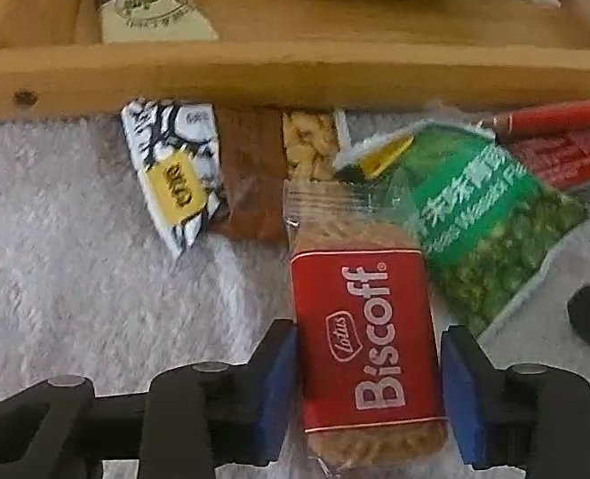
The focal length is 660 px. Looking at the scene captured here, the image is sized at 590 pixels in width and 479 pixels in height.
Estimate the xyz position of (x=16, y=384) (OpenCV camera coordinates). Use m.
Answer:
(-0.075, 0.040, 0.165)

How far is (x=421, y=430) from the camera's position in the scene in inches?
5.67

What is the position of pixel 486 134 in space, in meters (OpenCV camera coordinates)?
(0.056, -0.031, 0.189)

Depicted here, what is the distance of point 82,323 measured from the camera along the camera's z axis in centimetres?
17.7

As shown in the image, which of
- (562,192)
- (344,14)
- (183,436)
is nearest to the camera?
(183,436)

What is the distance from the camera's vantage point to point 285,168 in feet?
0.658

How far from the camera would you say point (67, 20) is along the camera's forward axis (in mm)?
225

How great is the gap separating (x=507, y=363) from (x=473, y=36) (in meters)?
0.139

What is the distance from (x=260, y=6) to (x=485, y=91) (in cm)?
9.3

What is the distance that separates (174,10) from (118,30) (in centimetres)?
2.2

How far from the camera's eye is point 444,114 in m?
0.232

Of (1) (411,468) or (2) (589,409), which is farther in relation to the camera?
(1) (411,468)

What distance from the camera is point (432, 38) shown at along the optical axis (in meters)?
0.248

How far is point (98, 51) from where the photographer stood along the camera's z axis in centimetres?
19.4

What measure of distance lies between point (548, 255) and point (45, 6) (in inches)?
7.46

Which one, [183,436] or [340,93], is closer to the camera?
[183,436]

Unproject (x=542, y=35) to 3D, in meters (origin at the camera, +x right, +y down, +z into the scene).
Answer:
(0.105, -0.087, 0.260)

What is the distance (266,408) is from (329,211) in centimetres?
8.2

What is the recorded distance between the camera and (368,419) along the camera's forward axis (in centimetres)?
14.4

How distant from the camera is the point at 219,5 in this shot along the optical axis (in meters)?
0.244

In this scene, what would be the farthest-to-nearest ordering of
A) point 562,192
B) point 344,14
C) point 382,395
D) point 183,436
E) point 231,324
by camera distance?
point 344,14 → point 562,192 → point 231,324 → point 382,395 → point 183,436
